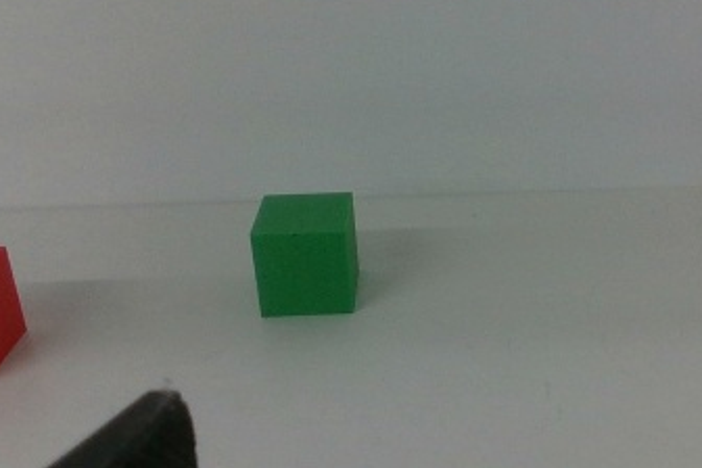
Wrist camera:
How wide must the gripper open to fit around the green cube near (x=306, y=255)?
0.053 metres

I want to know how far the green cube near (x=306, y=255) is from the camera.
0.497 metres

